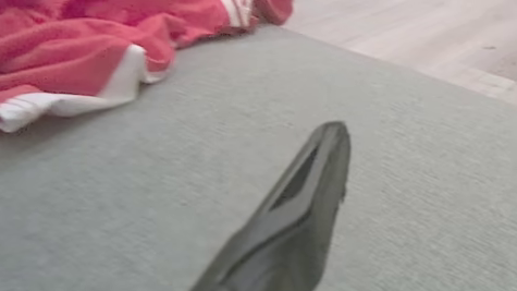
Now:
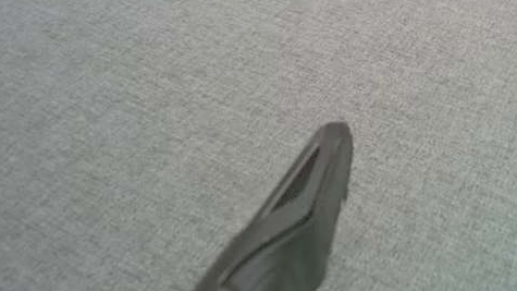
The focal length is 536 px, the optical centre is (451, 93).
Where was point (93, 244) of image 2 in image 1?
out of view
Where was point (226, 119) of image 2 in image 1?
out of view
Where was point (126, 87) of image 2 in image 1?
out of view
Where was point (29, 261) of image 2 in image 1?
out of view
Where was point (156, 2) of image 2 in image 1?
[388, 245]
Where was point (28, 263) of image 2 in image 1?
out of view
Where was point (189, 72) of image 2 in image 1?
out of view
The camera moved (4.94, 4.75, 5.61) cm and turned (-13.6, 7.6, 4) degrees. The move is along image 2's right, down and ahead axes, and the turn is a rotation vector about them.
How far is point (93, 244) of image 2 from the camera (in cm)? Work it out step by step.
In image 1: out of view, so can't triangulate
Depth ≈ 12.3 cm
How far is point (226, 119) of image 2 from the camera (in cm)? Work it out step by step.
In image 1: out of view, so can't triangulate
Depth ≈ 15.4 cm
